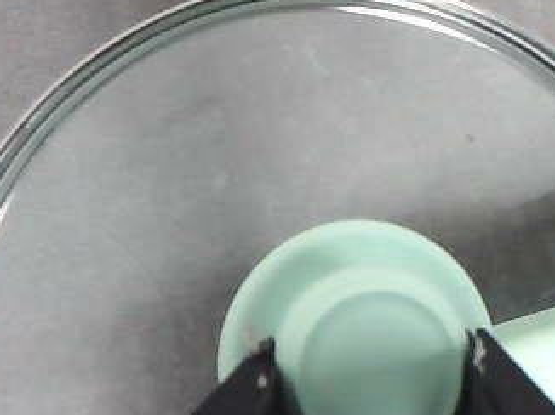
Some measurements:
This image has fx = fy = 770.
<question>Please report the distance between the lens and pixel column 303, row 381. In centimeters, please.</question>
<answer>Relative to the camera, pixel column 303, row 381 sits at a depth of 11.1 centimeters.</answer>
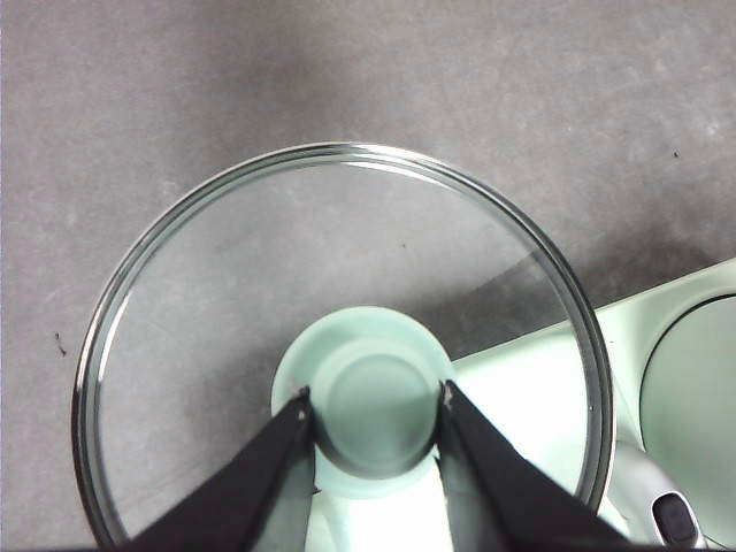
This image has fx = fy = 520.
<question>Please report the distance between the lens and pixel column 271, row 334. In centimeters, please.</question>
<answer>Relative to the camera, pixel column 271, row 334 sits at a depth of 35.2 centimeters.</answer>
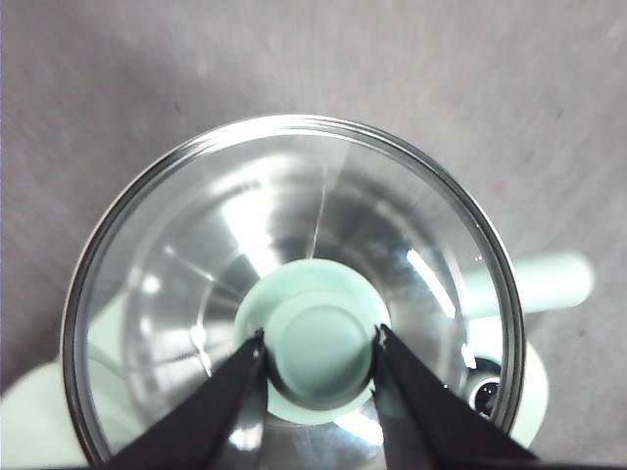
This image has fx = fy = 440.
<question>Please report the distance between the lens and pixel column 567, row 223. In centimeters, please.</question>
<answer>Relative to the camera, pixel column 567, row 223 sits at a depth of 37.5 centimeters.</answer>
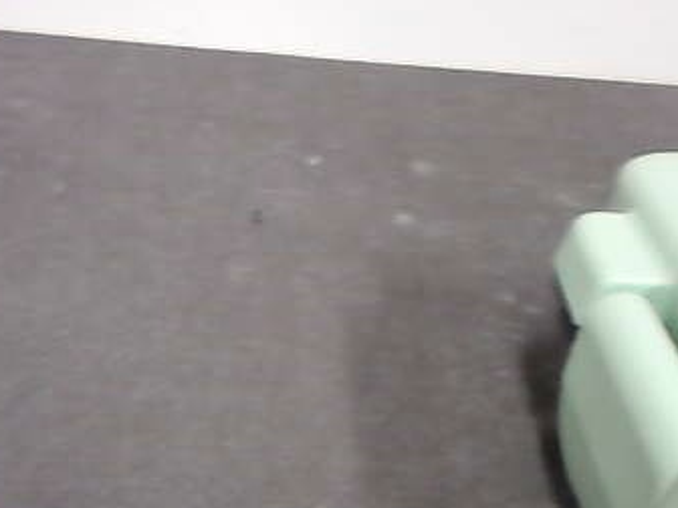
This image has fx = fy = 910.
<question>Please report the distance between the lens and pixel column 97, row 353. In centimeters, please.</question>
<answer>Relative to the camera, pixel column 97, row 353 sits at a depth of 34.7 centimeters.</answer>
